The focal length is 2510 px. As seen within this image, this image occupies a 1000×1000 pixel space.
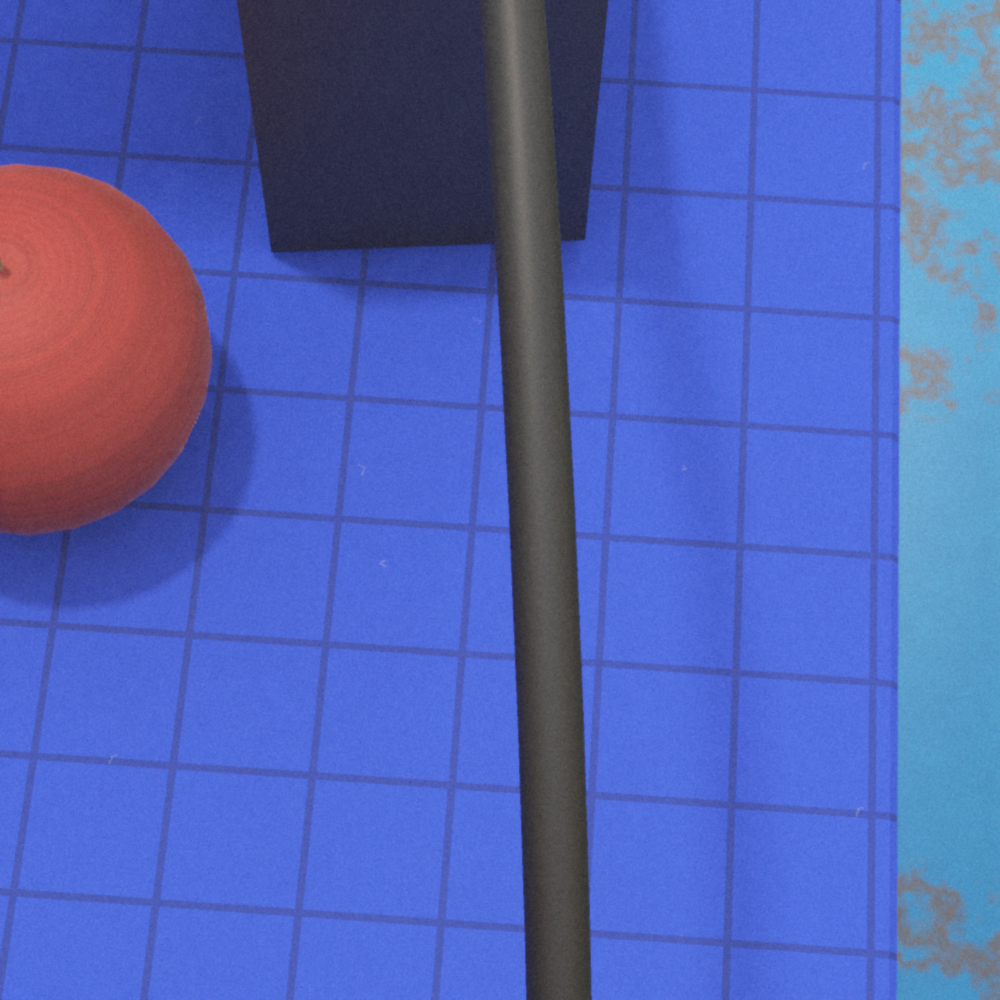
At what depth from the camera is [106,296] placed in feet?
1.72

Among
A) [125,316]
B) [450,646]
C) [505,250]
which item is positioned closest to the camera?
[505,250]

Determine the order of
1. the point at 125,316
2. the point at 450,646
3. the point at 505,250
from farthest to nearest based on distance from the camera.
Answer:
the point at 450,646
the point at 125,316
the point at 505,250

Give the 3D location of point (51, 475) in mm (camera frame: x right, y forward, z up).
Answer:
(-94, 527, 5)

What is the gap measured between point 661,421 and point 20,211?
159 millimetres

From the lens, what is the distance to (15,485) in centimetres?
52.7

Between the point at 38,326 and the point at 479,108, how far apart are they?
10.9 centimetres

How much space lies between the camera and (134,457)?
0.54 metres

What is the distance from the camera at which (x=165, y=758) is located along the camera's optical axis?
1.827 feet

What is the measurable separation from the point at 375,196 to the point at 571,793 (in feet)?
0.87

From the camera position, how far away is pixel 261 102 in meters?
0.55

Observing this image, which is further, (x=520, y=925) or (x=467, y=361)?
(x=467, y=361)

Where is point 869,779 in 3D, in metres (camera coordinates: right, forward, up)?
(0.082, 0.558, -0.062)

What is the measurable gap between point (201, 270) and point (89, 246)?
81mm

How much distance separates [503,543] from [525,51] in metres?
0.24

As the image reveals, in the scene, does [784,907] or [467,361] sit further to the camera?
[467,361]

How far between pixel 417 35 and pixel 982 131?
98.2cm

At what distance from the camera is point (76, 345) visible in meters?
0.52

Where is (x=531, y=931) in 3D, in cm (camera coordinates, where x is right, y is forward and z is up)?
(0.4, 35.0, -6.0)

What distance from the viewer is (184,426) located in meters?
0.55

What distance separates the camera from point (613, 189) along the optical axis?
61.7 cm

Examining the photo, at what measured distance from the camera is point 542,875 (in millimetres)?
347
